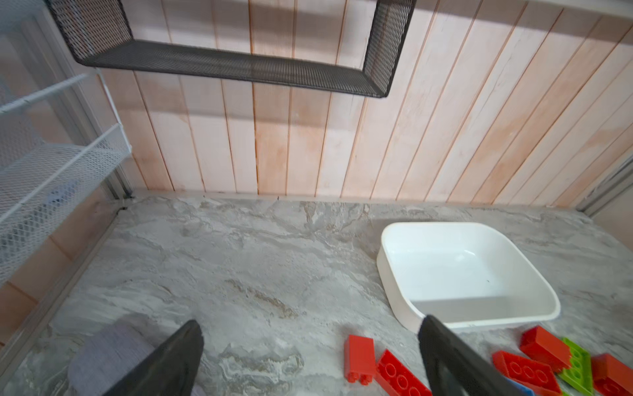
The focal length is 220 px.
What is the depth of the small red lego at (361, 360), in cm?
26.3
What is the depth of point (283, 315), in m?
0.33
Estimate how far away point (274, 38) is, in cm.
34.6
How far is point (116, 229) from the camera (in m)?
0.40
